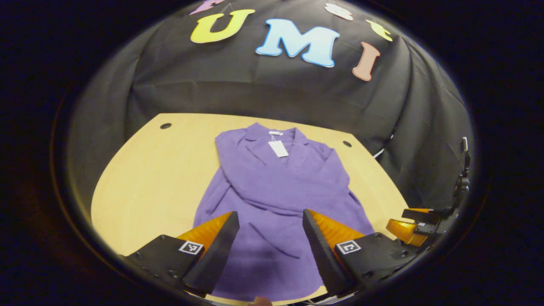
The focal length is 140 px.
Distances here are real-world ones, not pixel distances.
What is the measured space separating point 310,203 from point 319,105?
0.62 meters

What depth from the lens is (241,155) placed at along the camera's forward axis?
0.37m

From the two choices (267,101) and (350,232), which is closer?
(350,232)

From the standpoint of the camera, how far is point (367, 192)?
0.37 meters

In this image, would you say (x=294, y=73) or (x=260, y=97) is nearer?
(x=294, y=73)

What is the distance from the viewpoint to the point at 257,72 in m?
0.54

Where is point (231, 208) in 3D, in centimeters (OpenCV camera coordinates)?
(-8.0, 11.9, 24.3)

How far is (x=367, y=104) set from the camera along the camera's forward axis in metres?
0.64

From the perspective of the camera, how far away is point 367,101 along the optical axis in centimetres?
62.2

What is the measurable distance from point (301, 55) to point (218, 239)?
2.501 feet

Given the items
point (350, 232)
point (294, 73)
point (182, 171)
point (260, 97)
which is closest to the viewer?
point (350, 232)

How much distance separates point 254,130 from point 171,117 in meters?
0.48

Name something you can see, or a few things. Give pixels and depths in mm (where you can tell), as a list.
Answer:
- purple garment (276, 191): 281 mm
- wooden table (148, 178)

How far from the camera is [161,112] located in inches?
25.67

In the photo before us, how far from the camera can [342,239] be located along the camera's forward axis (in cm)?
7.1

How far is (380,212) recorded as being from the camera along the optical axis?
30.1 cm

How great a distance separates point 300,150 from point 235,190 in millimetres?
269

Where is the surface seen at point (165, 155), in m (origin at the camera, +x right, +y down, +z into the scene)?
(-0.335, -0.001, 0.330)
